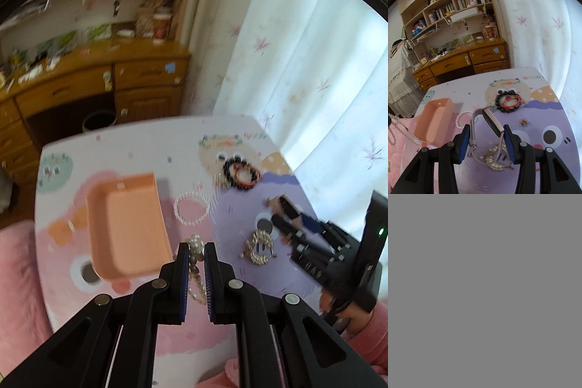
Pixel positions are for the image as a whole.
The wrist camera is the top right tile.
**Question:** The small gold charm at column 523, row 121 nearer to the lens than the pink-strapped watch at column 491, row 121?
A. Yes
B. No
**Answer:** B

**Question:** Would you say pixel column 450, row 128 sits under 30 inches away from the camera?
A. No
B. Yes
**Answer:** B

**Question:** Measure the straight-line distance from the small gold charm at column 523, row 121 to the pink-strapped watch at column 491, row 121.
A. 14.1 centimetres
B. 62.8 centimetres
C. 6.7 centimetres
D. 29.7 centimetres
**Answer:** A

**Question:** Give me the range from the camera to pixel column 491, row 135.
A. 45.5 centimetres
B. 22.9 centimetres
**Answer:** B

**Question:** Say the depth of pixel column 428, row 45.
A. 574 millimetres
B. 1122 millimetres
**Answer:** B

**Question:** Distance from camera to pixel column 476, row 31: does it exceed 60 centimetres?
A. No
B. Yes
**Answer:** B

